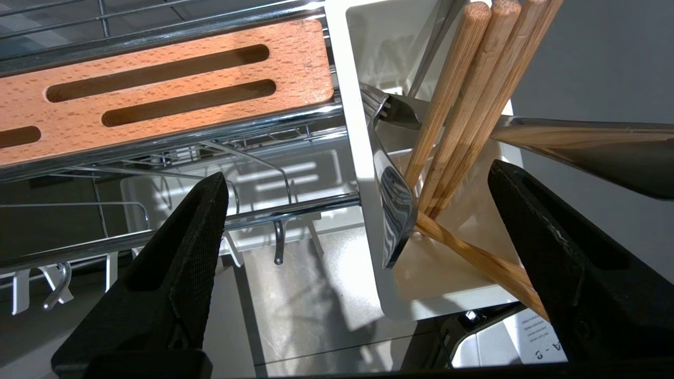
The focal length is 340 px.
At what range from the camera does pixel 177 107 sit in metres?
0.163

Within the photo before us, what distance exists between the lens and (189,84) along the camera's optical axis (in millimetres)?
160

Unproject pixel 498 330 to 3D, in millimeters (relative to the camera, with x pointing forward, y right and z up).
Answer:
(477, 230, -191)

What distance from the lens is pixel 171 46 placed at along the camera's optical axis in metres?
0.159

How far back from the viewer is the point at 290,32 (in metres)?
0.158

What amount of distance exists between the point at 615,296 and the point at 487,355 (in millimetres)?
493

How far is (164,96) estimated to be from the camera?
0.160 m

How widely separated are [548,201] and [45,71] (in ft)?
0.705

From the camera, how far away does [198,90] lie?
160mm

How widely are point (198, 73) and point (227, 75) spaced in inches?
0.60

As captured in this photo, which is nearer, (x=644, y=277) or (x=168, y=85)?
(x=644, y=277)

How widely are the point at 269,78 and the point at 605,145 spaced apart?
137mm

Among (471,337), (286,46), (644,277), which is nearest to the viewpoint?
(644,277)

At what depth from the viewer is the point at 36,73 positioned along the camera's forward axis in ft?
0.531

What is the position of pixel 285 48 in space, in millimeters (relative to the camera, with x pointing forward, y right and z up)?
(159, -23, 67)

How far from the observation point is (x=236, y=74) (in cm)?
16.0

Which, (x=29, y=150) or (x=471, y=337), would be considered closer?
(x=29, y=150)

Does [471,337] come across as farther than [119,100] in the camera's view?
Yes

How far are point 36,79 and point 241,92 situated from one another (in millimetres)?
96

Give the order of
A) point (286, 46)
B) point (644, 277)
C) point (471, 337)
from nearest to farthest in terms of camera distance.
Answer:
point (644, 277), point (286, 46), point (471, 337)

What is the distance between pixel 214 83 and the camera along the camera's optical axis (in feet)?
0.524

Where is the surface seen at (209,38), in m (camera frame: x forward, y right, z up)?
(0.159, -0.058, 0.073)
